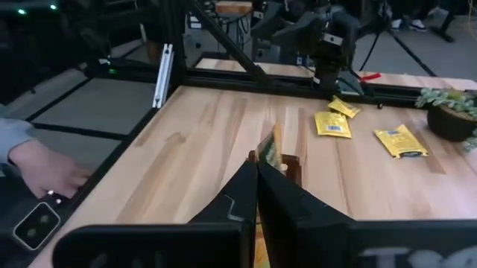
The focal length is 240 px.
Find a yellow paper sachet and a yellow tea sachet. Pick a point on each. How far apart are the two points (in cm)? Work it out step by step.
Yellow paper sachet: at (338, 105), depth ≈ 52.2 cm
Yellow tea sachet: at (332, 122), depth ≈ 48.6 cm
Gap across the image ≈ 4.8 cm
Depth gap = 52.2 - 48.6 = 3.6 cm
Total distance = √(gap across the image² + depth gap²) = √(4.8² + 3.6²) = 6.0 cm
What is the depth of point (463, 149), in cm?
43.0
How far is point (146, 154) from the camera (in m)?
0.43
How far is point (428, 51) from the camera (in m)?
3.07
